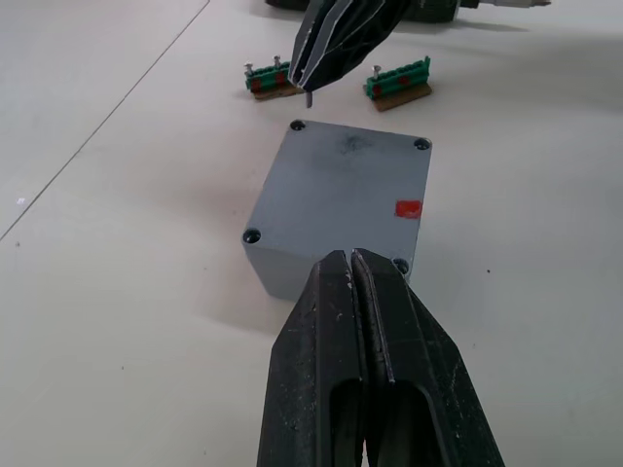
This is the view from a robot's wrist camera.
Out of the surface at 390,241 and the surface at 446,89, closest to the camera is the surface at 390,241.
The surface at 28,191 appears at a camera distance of 0.258m.
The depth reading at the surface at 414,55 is 0.295m.
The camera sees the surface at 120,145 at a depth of 0.274m.
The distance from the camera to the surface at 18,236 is 0.239m.
